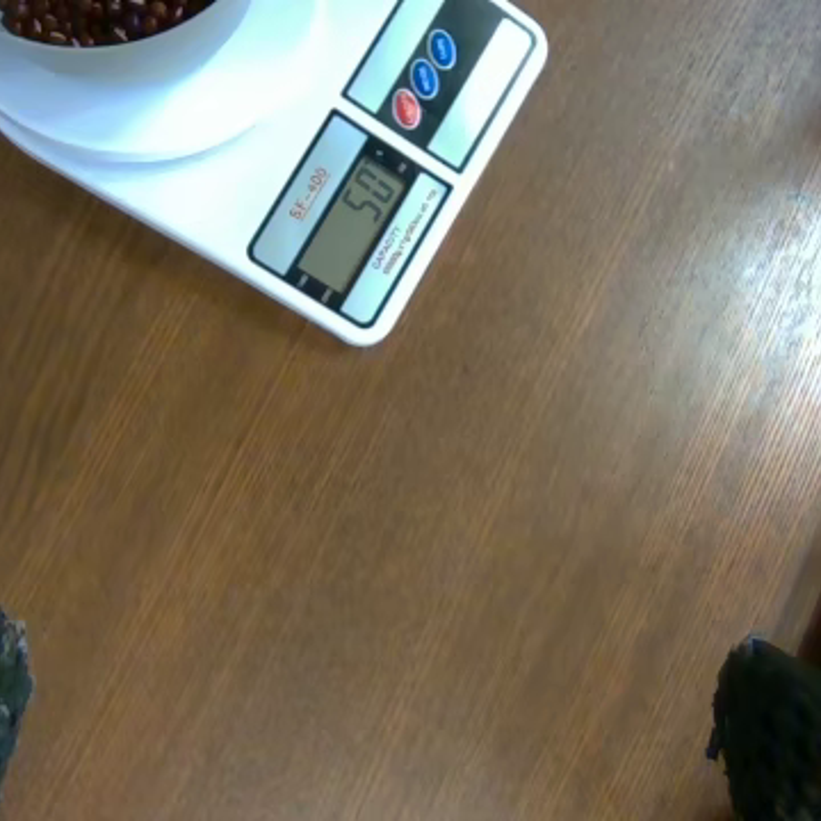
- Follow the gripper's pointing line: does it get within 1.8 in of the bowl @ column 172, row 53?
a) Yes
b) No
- b) No
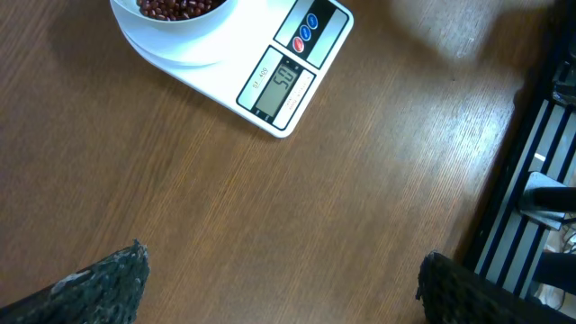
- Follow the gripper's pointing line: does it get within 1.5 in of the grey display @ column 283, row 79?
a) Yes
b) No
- a) Yes
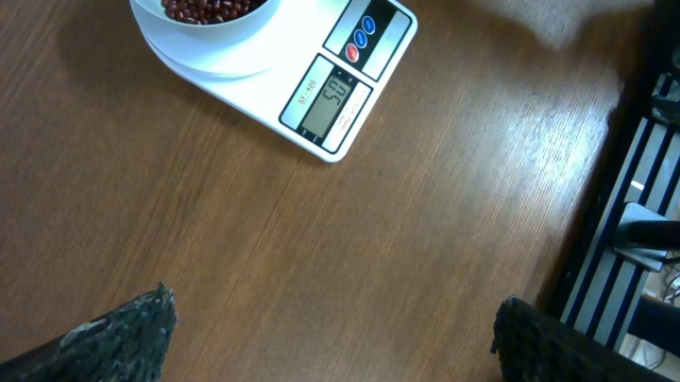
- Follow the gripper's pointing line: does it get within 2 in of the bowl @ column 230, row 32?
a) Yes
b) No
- b) No
